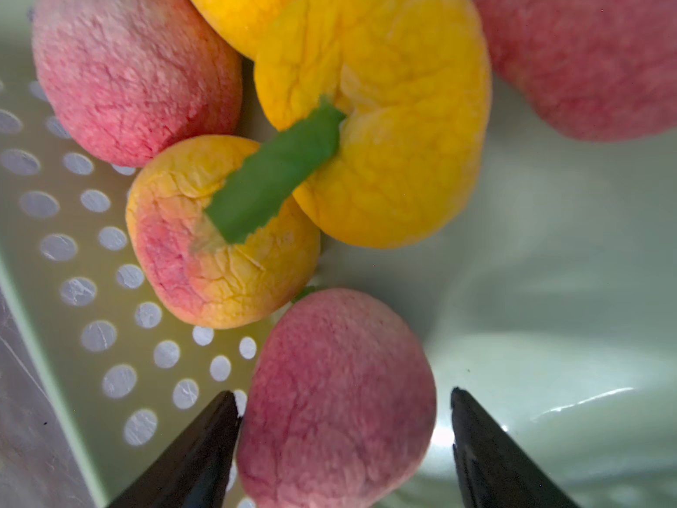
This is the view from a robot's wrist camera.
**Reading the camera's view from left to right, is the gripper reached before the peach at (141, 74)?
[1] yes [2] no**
[2] no

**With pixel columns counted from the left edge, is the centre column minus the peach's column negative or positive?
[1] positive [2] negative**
[1] positive

